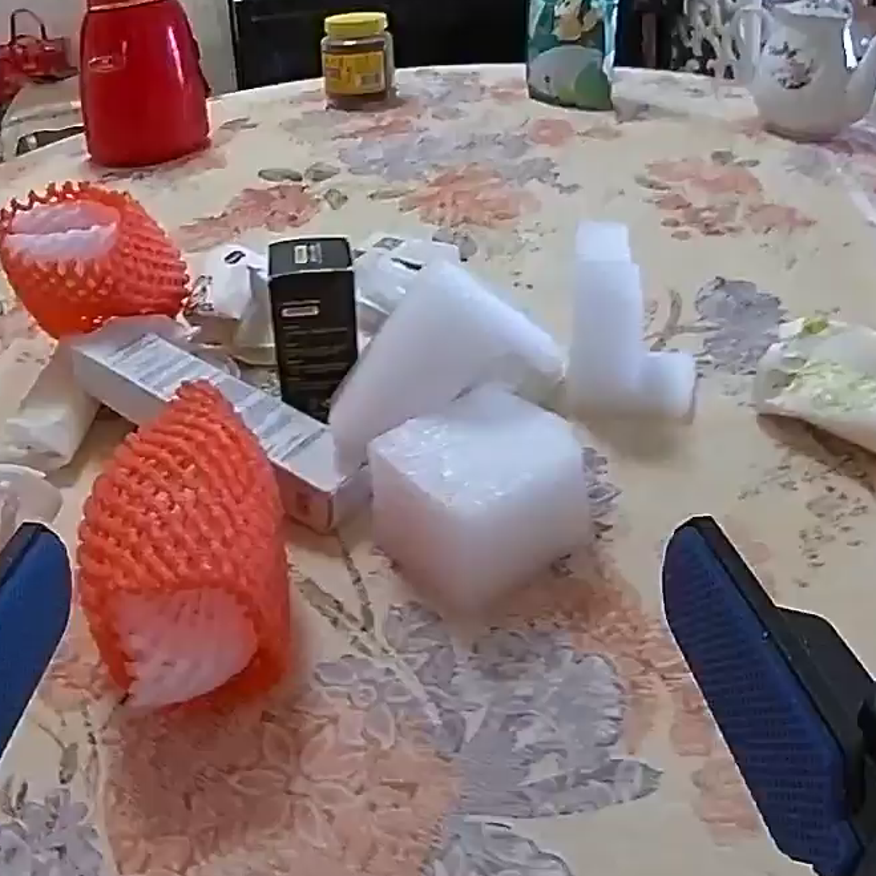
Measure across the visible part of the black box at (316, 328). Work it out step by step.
Actual size ≈ 3.9 cm
Opposite edges: (271, 332), (357, 326)
Size in pixels = √((357 - 271)² + (332 - 326)²) = 86 px
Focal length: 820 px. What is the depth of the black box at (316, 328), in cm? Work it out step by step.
Distance = focal length × actual size / size in pixels = 820 × 3.9 / 86 = 37.2 cm
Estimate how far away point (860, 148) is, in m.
0.765
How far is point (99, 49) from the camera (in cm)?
78.6
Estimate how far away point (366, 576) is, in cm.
30.7
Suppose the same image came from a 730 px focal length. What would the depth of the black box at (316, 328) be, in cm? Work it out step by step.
Distance = focal length × actual size / size in pixels = 730 × 3.9 / 86 = 33.1 cm
